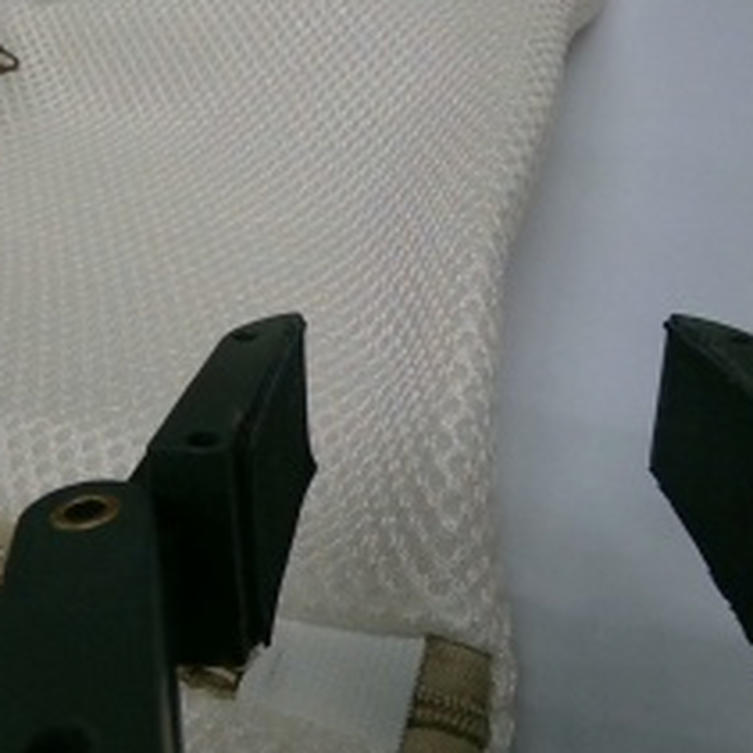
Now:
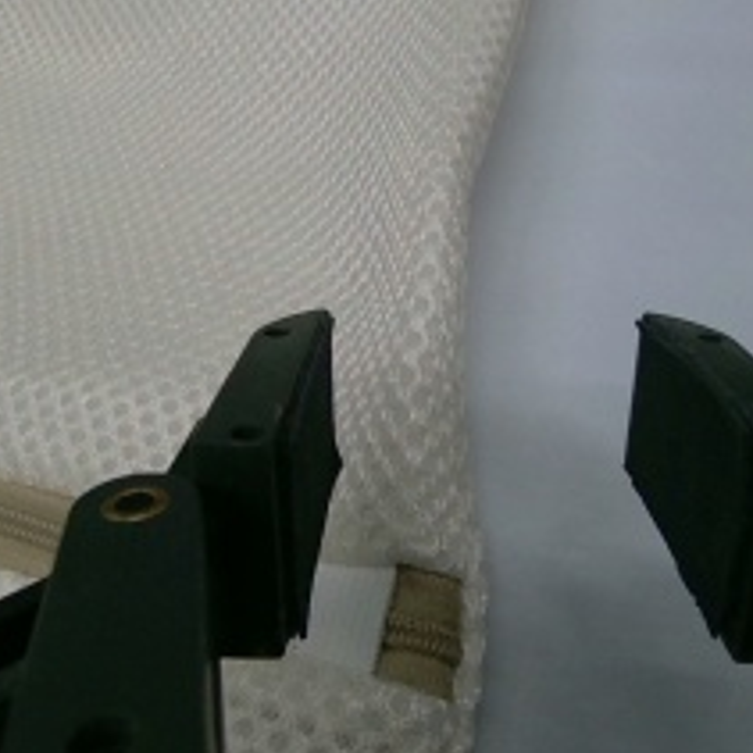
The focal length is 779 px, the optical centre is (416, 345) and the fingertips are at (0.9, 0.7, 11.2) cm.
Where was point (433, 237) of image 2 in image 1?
[473, 305]
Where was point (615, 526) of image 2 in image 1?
[643, 608]
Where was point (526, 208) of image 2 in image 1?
[556, 289]
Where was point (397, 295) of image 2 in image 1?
[433, 361]
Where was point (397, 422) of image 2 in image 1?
[434, 488]
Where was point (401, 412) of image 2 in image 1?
[437, 478]
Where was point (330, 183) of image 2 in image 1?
[363, 249]
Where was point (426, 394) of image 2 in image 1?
[462, 461]
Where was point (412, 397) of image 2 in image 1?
[448, 464]
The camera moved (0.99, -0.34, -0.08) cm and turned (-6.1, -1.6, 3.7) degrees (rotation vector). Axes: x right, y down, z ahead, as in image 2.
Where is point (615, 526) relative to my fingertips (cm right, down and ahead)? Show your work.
Match in image 1: (643, 608)
Lens distortion: small
Without the rotation = (643, 608) rotated by (6.1, 1.6, -3.7) degrees = (674, 505)
Parallax in x = 674 - 615 = 59 px
Pixels from centre = 674 - 416 = 258 px
Depth = (focal length · move right - pixels from centre · move ahead) / parallax = (779 · 0.99 - 258 · (-0.08)) / 59 = (771.21 - (-20.64)) / 59 = 791.85 / 59 = 13.4 cm
Right of the camera = (x - centre x) · depth / focal length = (615 - 416) · 13.4 / 779 = 3.4 cm
Down from the camera = (y - centre y) · depth / focal length = (526 - 345) · 13.4 / 779 = 3.1 cm
From the fingertips = (right, down, depth) - fingertips = (3.4, 3.1, 13.4) - (0.9, 0.7, 11.2) = (2.5, 2.4, 2.2) cm
Is that point where the fingertips would close? no
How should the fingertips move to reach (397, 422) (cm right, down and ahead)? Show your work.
Match in image 1: (434, 488)
Lens distortion: small
Without the rotation = (434, 488) rotated by (6.1, 1.6, -3.7) degrees = (462, 402)
Parallax in x = 462 - 397 = 65 px
Pixels from centre = 462 - 416 = 46 px
Depth = (focal length · move right - pixels from centre · move ahead) / parallax = (779 · 0.99 - 46 · (-0.08)) / 65 = (771.21 - (-3.68)) / 65 = 774.89 / 65 = 11.9 cm
Right of the camera = (x - centre x) · depth / focal length = (397 - 416) · 11.9 / 779 = -0.3 cm
Down from the camera = (y - centre y) · depth / focal length = (422 - 345) · 11.9 / 779 = 1.2 cm
From the fingertips = (right, down, depth) - fingertips = (-0.3, 1.2, 11.9) - (0.9, 0.7, 11.2) = (-1.2, 0.5, 0.7) cm
Is that point where the fingertips would close? yes
